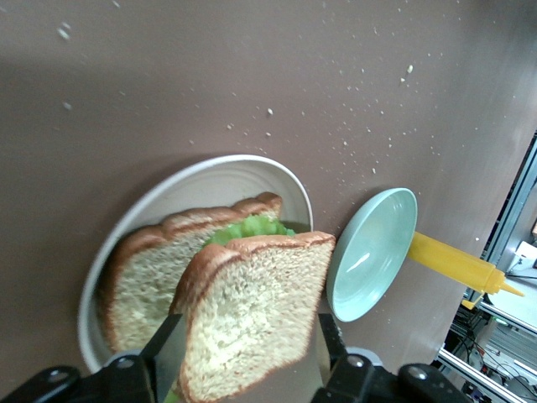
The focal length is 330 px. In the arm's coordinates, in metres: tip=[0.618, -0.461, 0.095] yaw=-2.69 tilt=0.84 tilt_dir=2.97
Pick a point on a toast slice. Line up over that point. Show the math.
Toast slice: at (248, 293)
Where the gripper would land: (222, 301)
Offset right in the picture ≈ 0.018 m
Offset up in the picture ≈ -0.005 m (measured parallel to the ground, though from here the point appears above the landing spot)
Picture right, in the arm's axes = (cos(yaw), sin(yaw)) = (cos(-2.69), sin(-2.69)) = (-0.900, -0.436)
Picture up, in the arm's axes = (-sin(yaw), cos(yaw)) = (0.436, -0.900)
Move = offset right × picture right + offset up × picture up = 0.018 × (-0.900, -0.436) + (-0.005) × (0.436, -0.900) = (-0.018, -0.003) m
New position = tip + move = (0.618, -0.461) + (-0.018, -0.003) = (0.600, -0.464) m
Length of the move = √((-0.018)² + (-0.003)²) = 0.018 m
Lined up before moving (within 0.02 m)? 0.018 < 0.02, so yes
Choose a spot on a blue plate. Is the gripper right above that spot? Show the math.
Blue plate: at (373, 243)
Where the gripper would land: (222, 301)
Offset right in the picture ≈ 0.309 m
Offset up in the picture ≈ -0.165 m (measured parallel to the ground, though from here the point appears above the landing spot)
Picture right, in the arm's axes = (cos(yaw), sin(yaw)) = (cos(-2.69), sin(-2.69)) = (-0.900, -0.436)
Picture up, in the arm's axes = (-sin(yaw), cos(yaw)) = (0.436, -0.900)
Move = offset right × picture right + offset up × picture up = 0.309 × (-0.900, -0.436) + (-0.165) × (0.436, -0.900) = (-0.350, 0.014) m
New position = tip + move = (0.618, -0.461) + (-0.350, 0.014) = (0.268, -0.447) m
Length of the move = √((-0.350)² + 0.014²) = 0.350 m
Lined up (within 0.02 m)? 0.350 ≥ 0.02, so no
